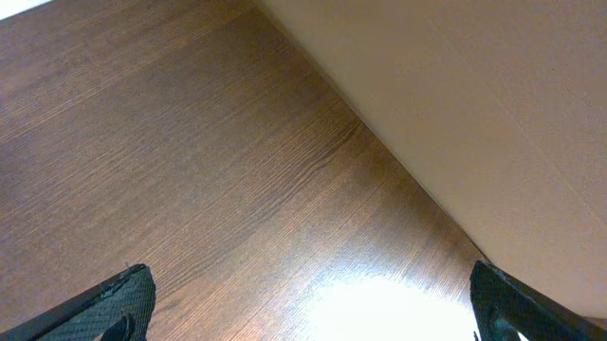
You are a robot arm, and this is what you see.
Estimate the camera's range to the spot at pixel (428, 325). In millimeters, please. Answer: 445 millimeters.
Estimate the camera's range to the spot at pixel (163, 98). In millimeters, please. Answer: 435 millimeters.
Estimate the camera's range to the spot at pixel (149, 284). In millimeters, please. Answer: 86 millimeters.
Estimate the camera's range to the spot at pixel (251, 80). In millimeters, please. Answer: 486 millimeters.
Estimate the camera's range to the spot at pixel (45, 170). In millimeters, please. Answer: 366 millimeters.
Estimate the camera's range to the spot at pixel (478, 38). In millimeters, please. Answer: 328 millimeters.
